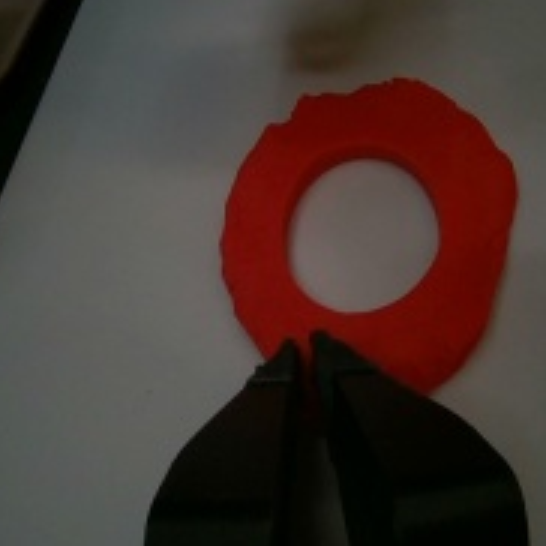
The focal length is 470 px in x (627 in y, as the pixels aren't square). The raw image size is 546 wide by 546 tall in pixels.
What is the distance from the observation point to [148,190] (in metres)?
0.199

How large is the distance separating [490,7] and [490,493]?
17.7 cm

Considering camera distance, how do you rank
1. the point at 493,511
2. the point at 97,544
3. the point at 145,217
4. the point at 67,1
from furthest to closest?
the point at 67,1 > the point at 145,217 > the point at 97,544 > the point at 493,511

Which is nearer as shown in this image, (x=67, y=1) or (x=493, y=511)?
(x=493, y=511)

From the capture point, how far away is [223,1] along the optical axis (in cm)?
23.3

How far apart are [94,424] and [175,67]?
12.7 cm

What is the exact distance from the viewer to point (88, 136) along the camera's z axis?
21.9 cm

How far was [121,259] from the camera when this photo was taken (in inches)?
7.40

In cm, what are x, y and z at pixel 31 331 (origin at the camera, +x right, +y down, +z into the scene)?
(-9.3, 1.7, 18.4)

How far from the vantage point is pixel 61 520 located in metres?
0.152

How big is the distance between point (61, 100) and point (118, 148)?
44 millimetres

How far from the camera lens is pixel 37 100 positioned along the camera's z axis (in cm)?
23.6

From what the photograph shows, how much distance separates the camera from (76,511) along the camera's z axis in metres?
0.152

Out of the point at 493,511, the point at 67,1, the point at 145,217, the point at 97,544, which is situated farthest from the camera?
the point at 67,1

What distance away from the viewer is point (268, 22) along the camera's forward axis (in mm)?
221

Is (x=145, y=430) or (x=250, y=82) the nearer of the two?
(x=145, y=430)

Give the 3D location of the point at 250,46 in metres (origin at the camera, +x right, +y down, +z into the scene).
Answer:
(-0.010, -0.077, 0.218)

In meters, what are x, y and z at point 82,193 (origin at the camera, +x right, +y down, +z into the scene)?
(-0.081, -0.025, 0.206)

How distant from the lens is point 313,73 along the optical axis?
20.2 cm

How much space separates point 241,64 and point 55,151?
0.294 feet

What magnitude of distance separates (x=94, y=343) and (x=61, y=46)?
0.135 m

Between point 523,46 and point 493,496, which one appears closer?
point 493,496

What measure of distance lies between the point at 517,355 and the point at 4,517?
0.171 m
